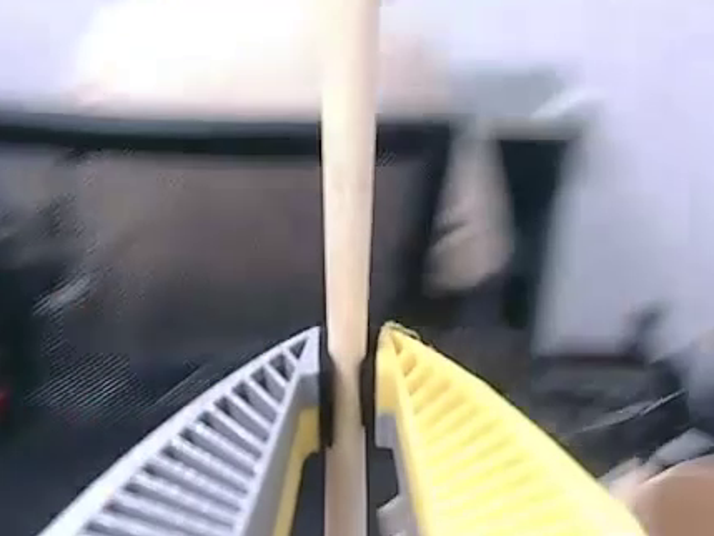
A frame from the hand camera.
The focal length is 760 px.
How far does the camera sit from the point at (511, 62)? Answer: 150 centimeters
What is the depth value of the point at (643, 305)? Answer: 156 centimeters
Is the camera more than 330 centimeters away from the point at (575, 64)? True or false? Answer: False
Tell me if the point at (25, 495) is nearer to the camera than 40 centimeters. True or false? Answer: False
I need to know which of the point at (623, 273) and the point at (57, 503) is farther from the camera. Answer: The point at (623, 273)
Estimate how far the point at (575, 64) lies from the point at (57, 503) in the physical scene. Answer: 126 centimeters
